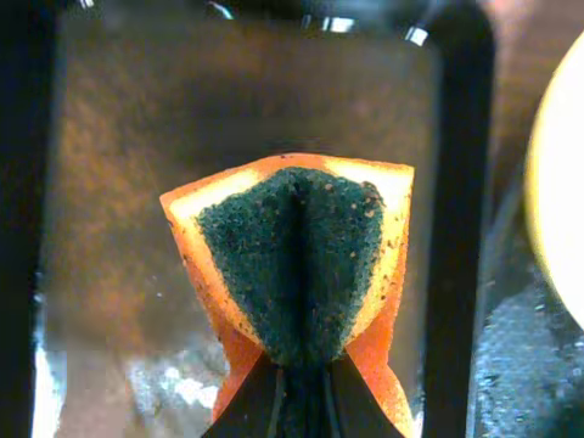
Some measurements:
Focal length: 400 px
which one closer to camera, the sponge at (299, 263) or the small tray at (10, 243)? sponge
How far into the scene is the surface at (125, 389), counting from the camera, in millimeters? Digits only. 181
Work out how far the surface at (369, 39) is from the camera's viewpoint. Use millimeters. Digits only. 188
